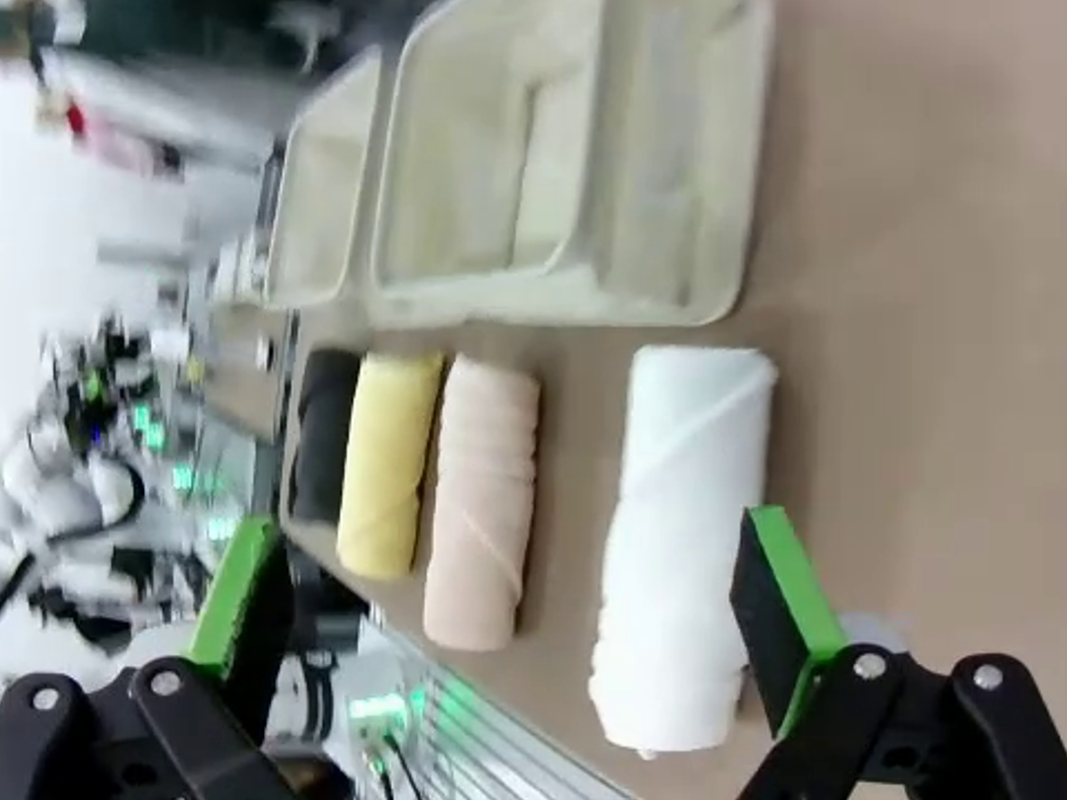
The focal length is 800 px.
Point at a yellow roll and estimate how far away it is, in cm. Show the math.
Pixel: (396, 396)
Edge pixels: (368, 577), (401, 357)
Span in the image = sqrt((401 - 368)**2 + (577 - 357)**2) = 222 px
Physical span ~ 21.9 cm
Distance from the camera = focal length * physical span / span in the image = 800 * 21.9 / 222 = 78.9 cm
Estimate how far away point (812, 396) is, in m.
0.408
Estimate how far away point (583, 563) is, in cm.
55.3
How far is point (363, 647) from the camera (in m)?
1.183
